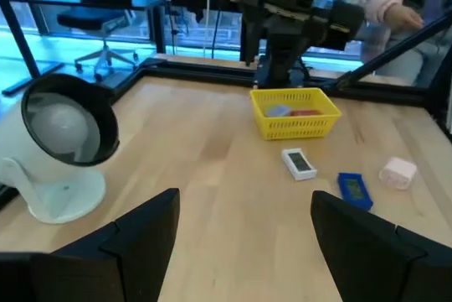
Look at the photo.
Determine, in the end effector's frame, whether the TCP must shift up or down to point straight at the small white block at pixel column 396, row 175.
Down.
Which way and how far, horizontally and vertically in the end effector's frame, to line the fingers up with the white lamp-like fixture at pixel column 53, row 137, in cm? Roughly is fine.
19 cm to the left / 3 cm down.
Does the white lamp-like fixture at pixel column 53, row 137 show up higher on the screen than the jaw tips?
Yes.
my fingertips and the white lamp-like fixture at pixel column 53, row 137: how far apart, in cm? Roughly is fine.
27 cm.
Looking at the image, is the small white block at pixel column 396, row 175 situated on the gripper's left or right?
Right.
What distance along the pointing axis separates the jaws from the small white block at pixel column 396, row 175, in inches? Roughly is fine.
11 in.
